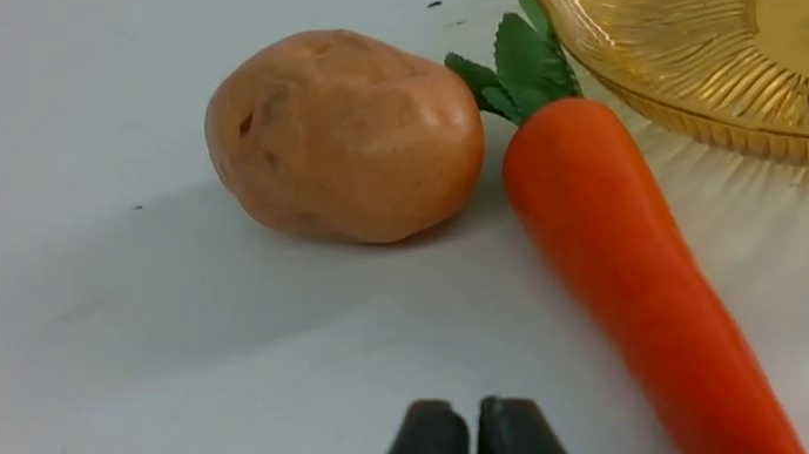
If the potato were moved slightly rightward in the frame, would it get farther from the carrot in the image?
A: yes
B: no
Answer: B: no
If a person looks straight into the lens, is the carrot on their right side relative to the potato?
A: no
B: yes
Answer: A: no
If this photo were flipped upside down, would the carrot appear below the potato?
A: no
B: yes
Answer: A: no
